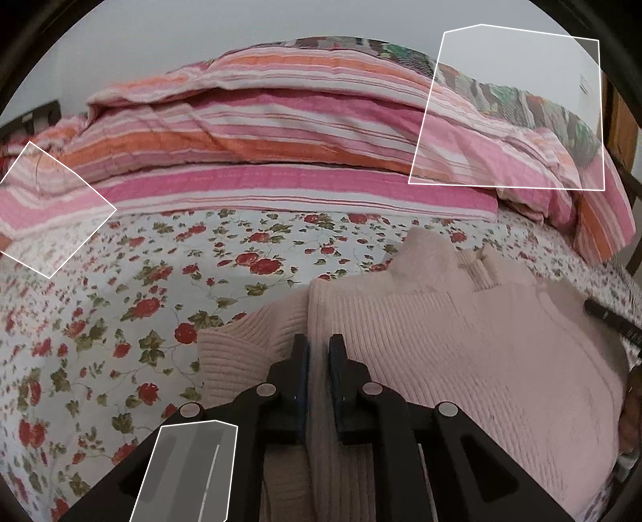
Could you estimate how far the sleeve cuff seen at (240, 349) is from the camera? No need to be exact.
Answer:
12 cm
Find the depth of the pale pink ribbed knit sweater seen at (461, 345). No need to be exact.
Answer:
13 cm
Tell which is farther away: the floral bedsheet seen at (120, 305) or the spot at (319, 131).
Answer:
The spot at (319, 131)
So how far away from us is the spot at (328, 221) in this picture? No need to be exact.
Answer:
27 cm
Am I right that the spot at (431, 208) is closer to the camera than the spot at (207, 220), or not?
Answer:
No
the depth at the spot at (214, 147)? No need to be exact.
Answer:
29 cm
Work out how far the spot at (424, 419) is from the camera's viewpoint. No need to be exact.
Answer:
7 cm
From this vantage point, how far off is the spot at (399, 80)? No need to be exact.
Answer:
26 cm
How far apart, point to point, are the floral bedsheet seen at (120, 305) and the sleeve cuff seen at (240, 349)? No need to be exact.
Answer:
12 cm
